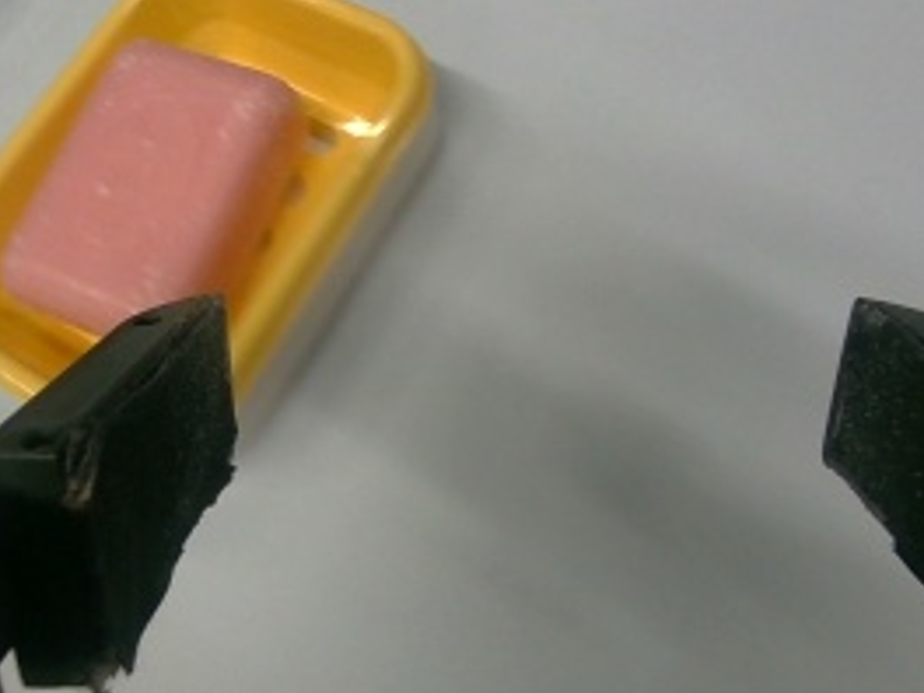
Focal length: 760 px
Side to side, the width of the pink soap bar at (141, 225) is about 0.055 meters.
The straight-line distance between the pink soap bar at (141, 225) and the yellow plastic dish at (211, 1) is 0.081 meters.
